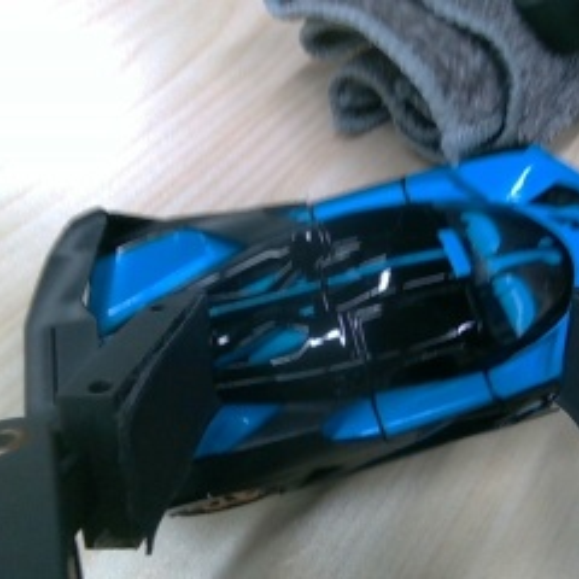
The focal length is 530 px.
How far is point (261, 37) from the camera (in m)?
0.200
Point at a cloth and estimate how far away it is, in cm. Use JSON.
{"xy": [449, 71], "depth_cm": 14.3}
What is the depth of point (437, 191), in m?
0.131
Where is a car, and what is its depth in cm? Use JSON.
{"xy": [338, 326], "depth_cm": 10.6}
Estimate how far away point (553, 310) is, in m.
0.117
